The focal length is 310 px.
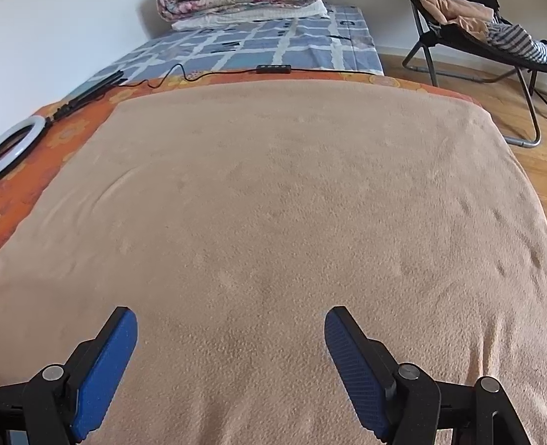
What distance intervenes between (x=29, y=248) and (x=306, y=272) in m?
0.32

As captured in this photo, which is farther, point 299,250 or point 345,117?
point 345,117

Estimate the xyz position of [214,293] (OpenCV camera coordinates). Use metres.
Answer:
(-0.045, 0.055, 0.228)

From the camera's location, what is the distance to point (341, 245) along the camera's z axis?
0.822ft

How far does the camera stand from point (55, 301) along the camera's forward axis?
229 millimetres

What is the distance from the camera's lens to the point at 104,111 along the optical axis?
53.6 centimetres

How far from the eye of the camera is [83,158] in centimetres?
39.4

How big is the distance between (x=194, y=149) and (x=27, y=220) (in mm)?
250

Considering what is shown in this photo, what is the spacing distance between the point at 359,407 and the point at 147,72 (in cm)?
90.7

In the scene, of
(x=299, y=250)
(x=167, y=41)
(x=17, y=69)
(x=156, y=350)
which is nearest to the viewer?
(x=156, y=350)

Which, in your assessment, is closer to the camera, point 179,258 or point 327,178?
point 179,258

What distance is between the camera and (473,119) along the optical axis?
38.4 centimetres

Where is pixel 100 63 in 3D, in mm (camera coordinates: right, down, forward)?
(-651, -630, 934)

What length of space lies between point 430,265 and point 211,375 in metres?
0.19

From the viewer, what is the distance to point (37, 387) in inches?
2.12

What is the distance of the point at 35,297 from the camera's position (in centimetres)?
23.2

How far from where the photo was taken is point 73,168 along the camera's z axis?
37.8 cm

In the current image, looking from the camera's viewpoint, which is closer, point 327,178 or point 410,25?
point 327,178

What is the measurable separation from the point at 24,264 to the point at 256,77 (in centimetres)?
49.5

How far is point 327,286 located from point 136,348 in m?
0.15

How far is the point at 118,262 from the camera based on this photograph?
255mm

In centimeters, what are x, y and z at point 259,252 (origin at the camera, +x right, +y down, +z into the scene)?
(-1.2, 2.5, 25.2)

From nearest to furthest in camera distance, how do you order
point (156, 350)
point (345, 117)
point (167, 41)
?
point (156, 350), point (345, 117), point (167, 41)
